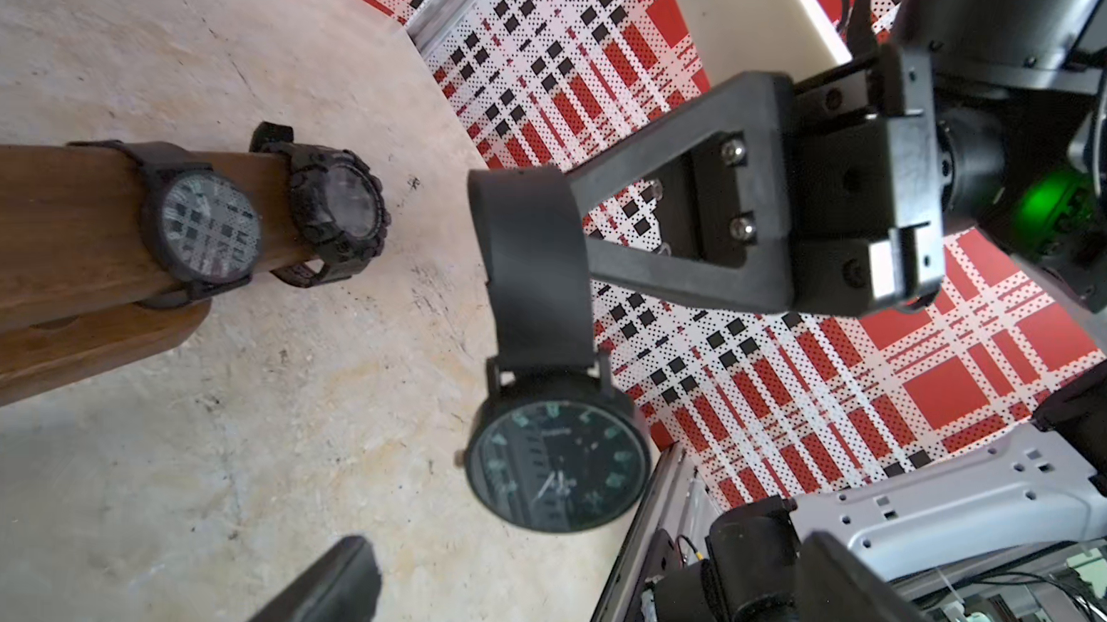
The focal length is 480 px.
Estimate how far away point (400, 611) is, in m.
0.253
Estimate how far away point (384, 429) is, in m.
0.307
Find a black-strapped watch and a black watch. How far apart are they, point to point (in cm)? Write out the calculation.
Black-strapped watch: at (555, 459), depth ≈ 9.7 cm
Black watch: at (199, 218), depth ≈ 17.7 cm
Offset across the image ≈ 14.7 cm
Depth offset = 17.7 - 9.7 = 8.0 cm
Straight-line distance = √(offset across the image² + depth offset²) = √(14.7² + 8.0²) = 16.7 cm
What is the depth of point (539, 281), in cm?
9.2
